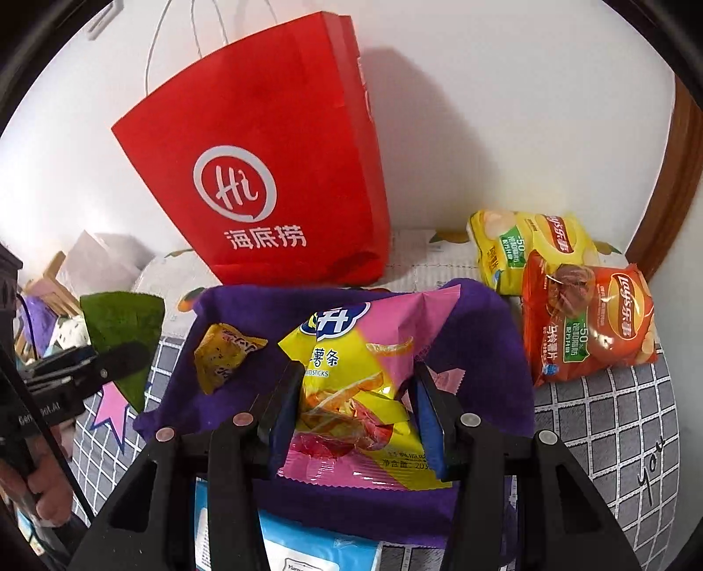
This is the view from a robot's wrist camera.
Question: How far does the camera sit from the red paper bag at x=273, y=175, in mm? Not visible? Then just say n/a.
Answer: 190 mm

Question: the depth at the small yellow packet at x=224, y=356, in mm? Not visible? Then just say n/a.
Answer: 238 mm

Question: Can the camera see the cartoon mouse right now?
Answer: no

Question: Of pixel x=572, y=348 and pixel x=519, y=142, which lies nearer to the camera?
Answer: pixel x=572, y=348

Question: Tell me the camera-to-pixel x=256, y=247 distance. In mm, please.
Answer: 267 mm

